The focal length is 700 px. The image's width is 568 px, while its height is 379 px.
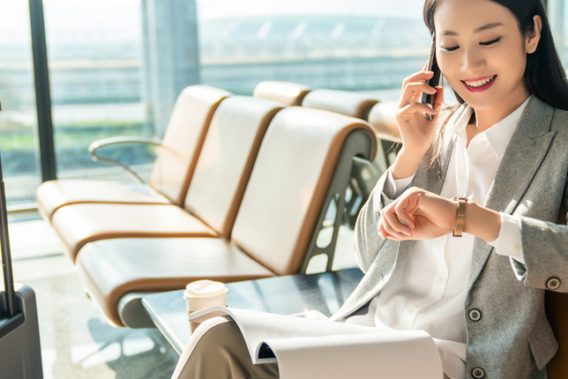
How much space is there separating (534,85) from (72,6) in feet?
10.2

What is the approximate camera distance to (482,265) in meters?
1.21

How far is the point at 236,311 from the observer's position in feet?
3.79

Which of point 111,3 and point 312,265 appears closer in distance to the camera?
point 312,265

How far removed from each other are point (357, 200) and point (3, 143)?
2.09m

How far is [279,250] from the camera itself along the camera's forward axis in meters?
2.12

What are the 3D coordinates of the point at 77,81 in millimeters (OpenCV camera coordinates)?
(-1153, -602, 3943)

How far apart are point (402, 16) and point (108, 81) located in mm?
1887

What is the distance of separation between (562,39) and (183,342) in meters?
4.17

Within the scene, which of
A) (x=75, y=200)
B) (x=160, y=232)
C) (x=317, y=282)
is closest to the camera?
(x=317, y=282)

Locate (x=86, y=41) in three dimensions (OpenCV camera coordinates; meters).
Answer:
(-1.09, -0.82, 3.91)

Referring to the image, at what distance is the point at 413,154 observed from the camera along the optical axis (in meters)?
1.39

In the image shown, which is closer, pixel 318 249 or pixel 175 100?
pixel 318 249

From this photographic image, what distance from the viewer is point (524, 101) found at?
133 centimetres

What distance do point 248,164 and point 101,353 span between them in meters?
0.89

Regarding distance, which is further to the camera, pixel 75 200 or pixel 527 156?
pixel 75 200

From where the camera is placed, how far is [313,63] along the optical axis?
4313mm

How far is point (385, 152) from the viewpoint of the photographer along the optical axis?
2556mm

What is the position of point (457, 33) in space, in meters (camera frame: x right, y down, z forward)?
(0.31, -0.28, 1.28)

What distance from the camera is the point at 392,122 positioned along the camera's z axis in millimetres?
2343

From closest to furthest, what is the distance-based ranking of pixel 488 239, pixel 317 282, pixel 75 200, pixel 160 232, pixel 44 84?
pixel 488 239
pixel 317 282
pixel 160 232
pixel 75 200
pixel 44 84

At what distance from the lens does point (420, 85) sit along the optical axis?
1.39 metres

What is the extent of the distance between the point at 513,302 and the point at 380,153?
130 centimetres
